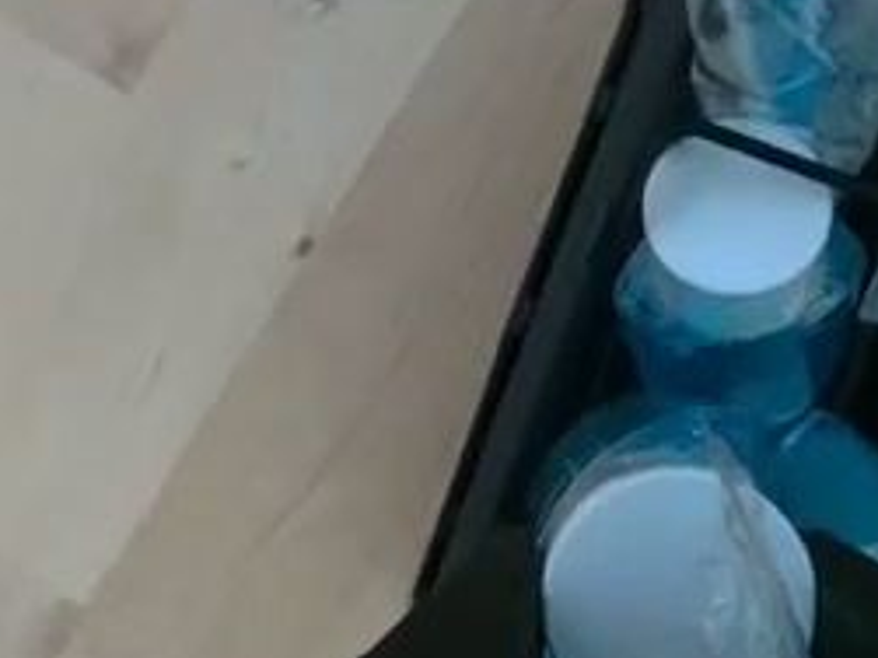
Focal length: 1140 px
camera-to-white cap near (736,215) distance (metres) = 0.12
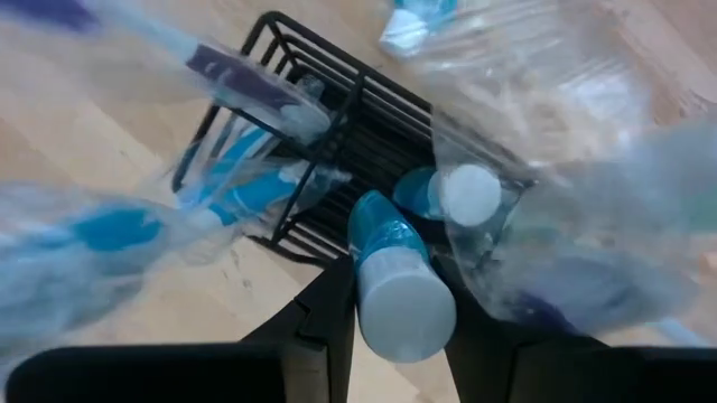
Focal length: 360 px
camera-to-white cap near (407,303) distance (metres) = 0.08
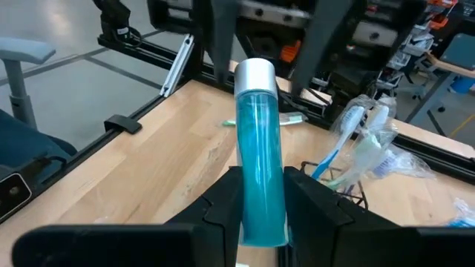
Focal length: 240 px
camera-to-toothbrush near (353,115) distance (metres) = 0.26
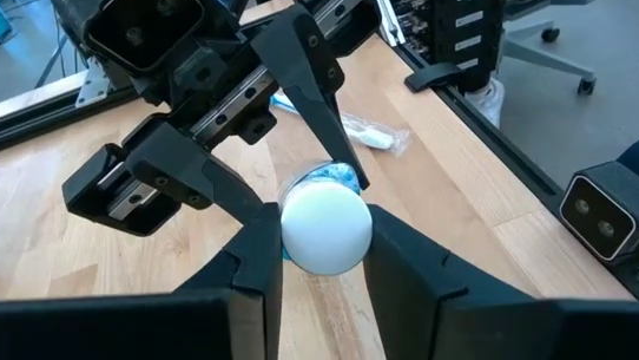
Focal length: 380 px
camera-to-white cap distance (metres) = 0.09
